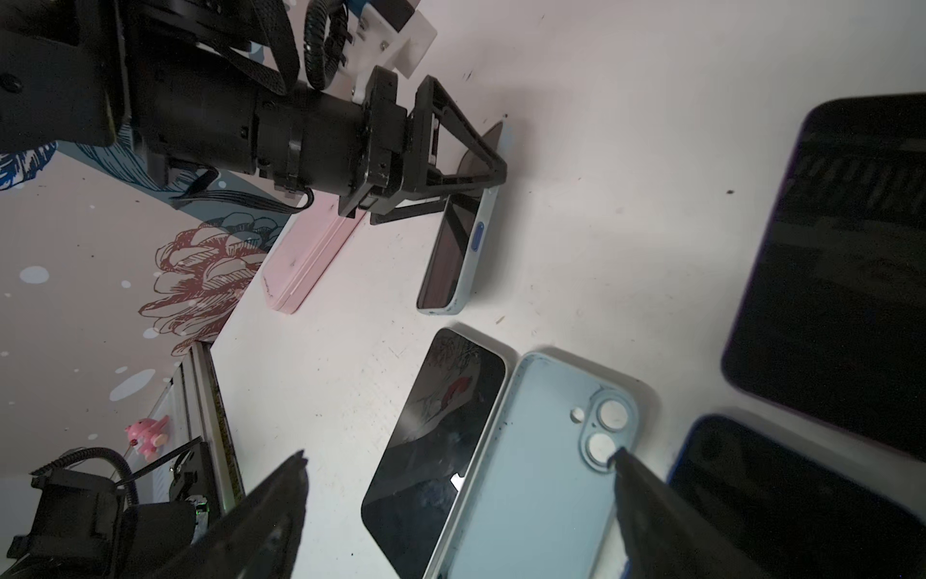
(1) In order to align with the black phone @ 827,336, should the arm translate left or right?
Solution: right
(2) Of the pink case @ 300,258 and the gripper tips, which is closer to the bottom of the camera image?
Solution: the gripper tips
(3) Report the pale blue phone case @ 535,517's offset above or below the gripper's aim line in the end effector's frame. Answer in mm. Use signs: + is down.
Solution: 103
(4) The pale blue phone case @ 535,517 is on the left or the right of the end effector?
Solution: right
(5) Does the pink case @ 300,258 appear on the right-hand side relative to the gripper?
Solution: no
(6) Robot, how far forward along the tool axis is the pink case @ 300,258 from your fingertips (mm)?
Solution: 298
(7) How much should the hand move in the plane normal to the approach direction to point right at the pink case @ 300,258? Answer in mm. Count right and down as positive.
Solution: (-194, 58)
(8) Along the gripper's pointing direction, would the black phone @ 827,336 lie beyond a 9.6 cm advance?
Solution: no
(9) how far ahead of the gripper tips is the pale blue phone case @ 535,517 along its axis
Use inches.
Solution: 1.9
